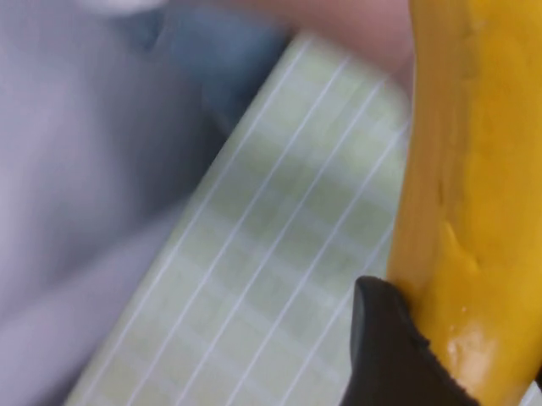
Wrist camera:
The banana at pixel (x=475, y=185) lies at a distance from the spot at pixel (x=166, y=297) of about 0.43 m.
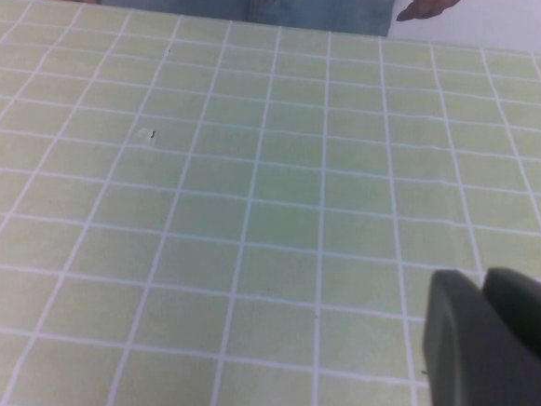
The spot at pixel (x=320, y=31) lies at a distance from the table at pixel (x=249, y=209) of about 0.29 m.
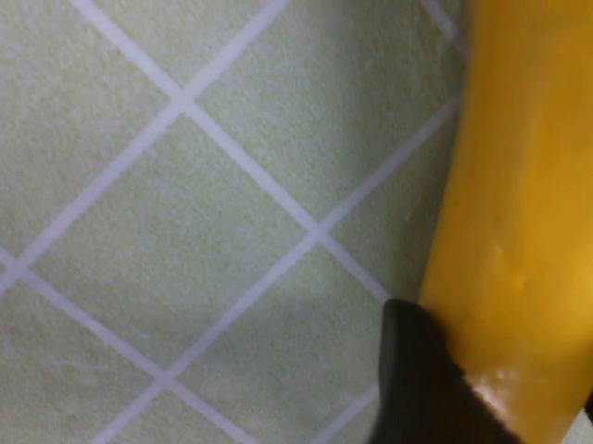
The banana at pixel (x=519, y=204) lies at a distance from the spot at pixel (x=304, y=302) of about 0.06 m.
